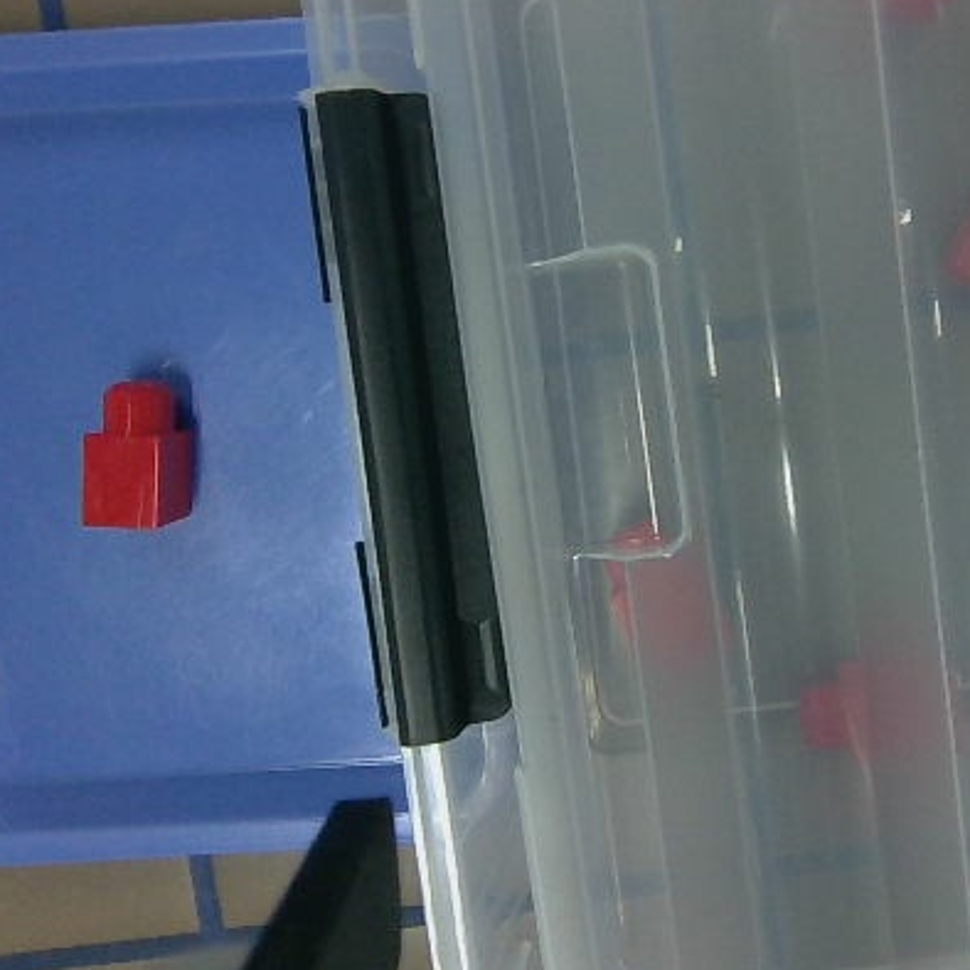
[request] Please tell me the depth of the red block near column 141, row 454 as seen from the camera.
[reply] 45.0 centimetres
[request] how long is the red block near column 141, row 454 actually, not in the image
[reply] 5.8 centimetres
